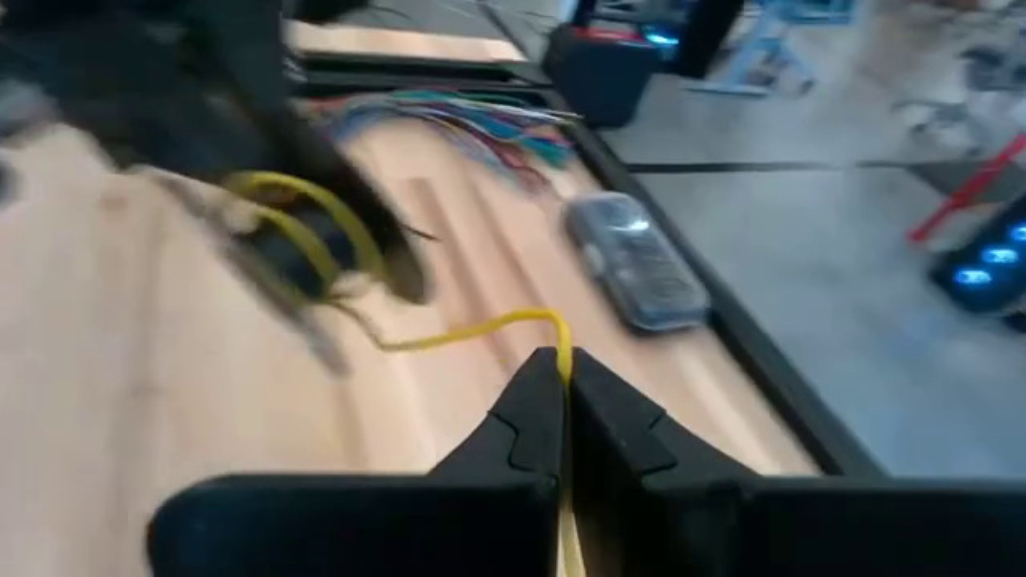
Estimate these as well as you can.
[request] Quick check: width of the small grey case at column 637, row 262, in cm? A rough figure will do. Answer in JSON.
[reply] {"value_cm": 8}
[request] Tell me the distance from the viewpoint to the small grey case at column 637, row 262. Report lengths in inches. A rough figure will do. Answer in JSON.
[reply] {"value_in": 17}
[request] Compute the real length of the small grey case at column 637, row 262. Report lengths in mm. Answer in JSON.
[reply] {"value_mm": 152}
